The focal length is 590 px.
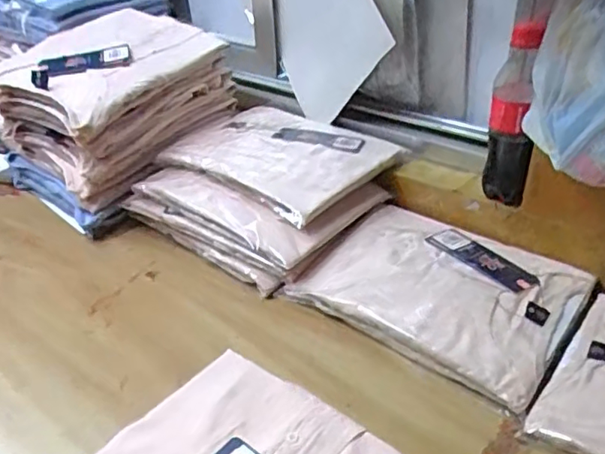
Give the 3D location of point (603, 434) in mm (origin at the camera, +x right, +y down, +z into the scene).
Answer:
(236, 163, 480)

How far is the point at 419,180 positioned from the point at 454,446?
0.348 meters

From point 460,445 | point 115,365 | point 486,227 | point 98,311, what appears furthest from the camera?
point 486,227

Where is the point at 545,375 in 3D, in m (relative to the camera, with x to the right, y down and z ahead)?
(0.214, 0.131, 0.535)

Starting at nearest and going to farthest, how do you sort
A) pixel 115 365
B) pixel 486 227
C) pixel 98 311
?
pixel 115 365 < pixel 98 311 < pixel 486 227

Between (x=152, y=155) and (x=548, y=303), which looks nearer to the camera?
(x=548, y=303)

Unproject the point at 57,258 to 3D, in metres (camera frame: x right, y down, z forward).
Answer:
(-0.307, 0.039, 0.718)

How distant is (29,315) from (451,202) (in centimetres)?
50.5

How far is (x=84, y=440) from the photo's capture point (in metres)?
0.493

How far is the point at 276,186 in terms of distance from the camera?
68.6 cm

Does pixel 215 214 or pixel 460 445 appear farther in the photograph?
pixel 215 214

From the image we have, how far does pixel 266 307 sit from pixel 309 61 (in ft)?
1.501

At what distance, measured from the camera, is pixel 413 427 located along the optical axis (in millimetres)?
514

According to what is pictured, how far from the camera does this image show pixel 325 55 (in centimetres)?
93.2

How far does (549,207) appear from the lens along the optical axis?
25.30 inches

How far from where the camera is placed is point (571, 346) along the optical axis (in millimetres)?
568

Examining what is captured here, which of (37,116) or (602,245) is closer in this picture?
(602,245)

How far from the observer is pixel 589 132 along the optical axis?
1.640 feet

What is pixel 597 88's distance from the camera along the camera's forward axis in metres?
0.478

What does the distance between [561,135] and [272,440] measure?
355mm

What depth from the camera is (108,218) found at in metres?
0.759

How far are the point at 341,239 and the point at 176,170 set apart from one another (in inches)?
9.24

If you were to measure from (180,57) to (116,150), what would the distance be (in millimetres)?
172
